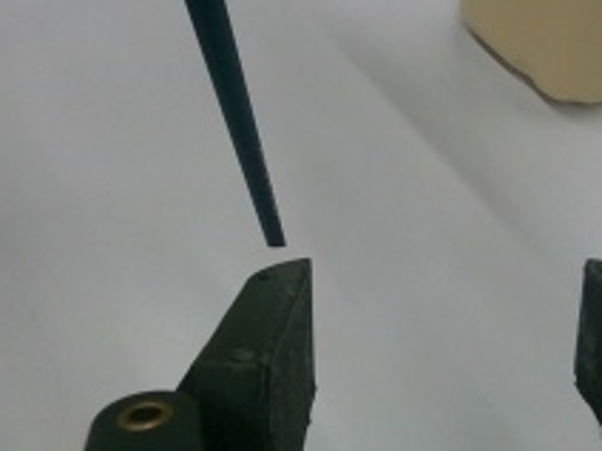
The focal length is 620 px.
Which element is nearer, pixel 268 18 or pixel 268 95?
pixel 268 95

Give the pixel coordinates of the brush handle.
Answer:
(225, 86)

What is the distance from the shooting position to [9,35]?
0.998 feet

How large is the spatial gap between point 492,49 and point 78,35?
0.606 ft

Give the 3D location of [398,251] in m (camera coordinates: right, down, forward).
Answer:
(0.036, 0.009, 0.220)

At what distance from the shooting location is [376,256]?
8.64 inches

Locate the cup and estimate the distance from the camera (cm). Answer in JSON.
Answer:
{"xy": [594, 7], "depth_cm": 19.2}

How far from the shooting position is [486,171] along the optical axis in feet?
0.76

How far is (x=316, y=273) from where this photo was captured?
22.0cm

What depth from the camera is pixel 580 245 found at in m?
0.21

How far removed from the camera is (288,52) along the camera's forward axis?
278 millimetres

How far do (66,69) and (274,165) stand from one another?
108 mm

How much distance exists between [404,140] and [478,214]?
0.04 metres

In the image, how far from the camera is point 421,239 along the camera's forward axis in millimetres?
220

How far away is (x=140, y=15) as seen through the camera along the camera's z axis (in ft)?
0.99

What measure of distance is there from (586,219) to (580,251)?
0.044 ft

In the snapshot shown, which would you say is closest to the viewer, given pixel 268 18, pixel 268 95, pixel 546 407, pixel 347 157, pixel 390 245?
pixel 546 407

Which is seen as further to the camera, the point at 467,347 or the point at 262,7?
the point at 262,7

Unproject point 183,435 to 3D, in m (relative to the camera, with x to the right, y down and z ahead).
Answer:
(-0.012, 0.023, 0.067)
